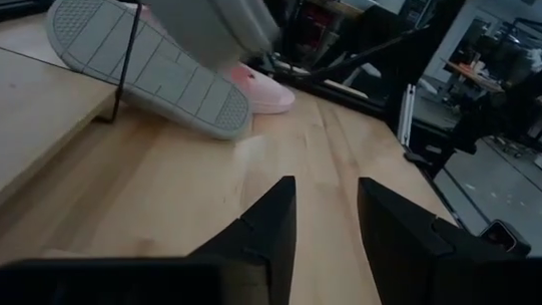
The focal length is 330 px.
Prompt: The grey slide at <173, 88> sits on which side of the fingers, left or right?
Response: left

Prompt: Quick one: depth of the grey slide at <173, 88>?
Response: 0.399 m

